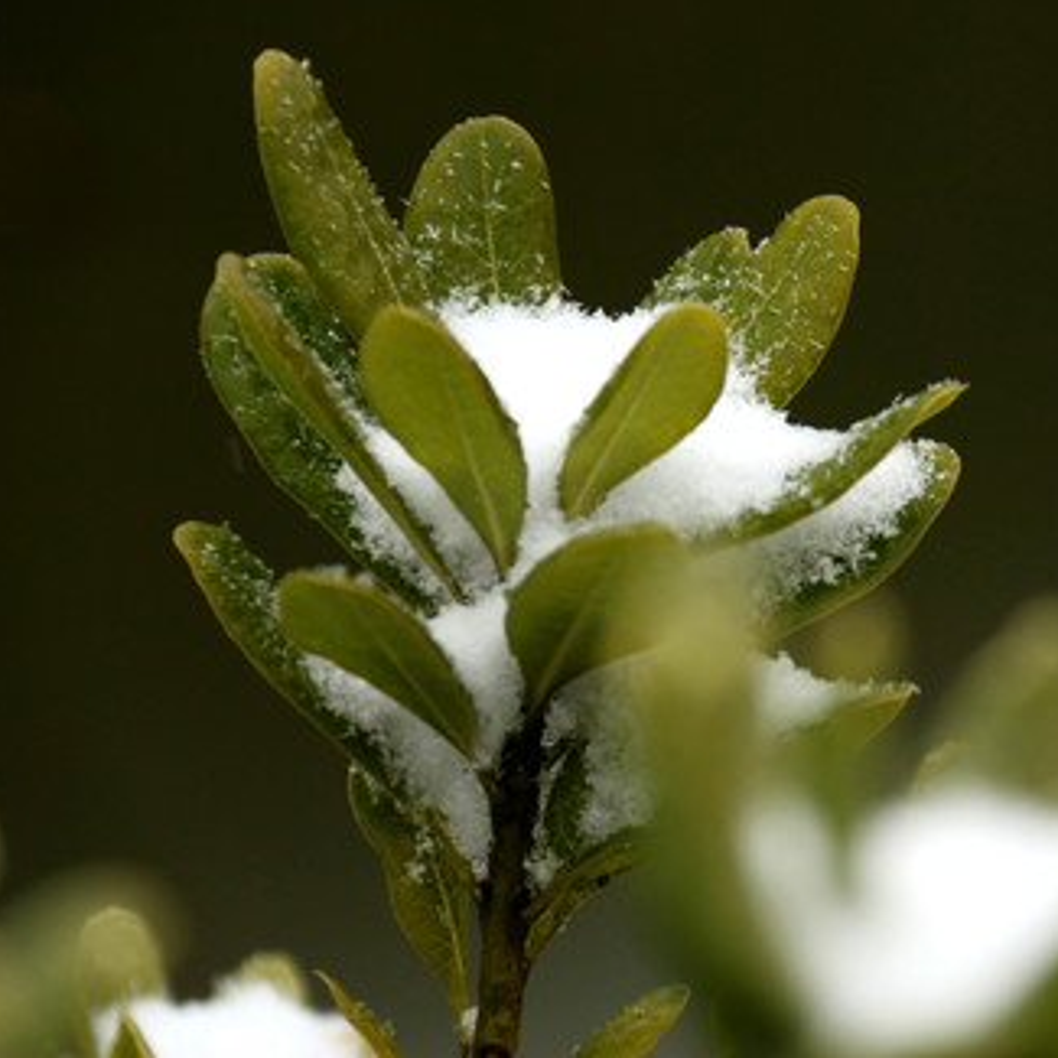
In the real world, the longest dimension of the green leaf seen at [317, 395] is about three centimetres.
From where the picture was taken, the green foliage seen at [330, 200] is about twenty-two centimetres away.
